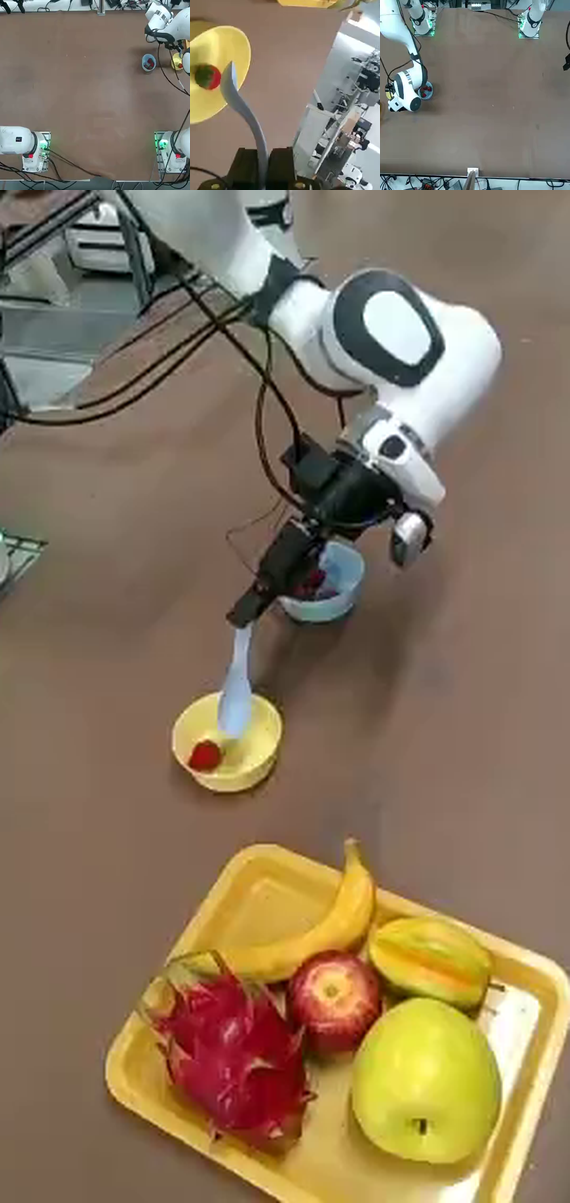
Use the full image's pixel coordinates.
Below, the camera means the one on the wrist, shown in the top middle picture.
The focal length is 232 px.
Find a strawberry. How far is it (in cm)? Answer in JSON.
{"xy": [208, 76], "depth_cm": 27.8}
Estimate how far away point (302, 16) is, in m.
0.457
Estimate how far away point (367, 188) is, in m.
4.089
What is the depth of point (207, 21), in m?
0.269
